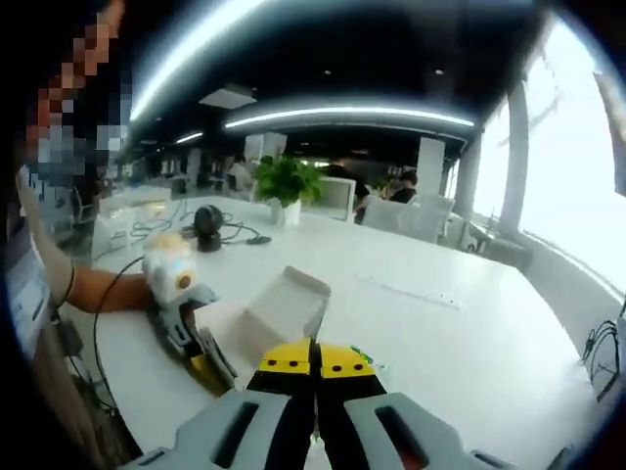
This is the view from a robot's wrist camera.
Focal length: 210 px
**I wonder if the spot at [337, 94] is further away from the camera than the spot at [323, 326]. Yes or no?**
yes

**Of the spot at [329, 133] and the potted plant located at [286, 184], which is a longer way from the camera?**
The spot at [329, 133] lies farther out.

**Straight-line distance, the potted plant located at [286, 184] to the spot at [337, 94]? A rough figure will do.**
Around 3095 millimeters.

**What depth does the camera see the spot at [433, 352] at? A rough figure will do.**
Approximately 282 millimeters.

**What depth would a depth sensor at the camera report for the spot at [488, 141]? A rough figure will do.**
Looks like 2457 millimeters.

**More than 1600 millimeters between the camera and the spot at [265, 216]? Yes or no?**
no

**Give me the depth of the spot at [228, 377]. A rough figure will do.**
It's roughly 159 millimeters from the lens.

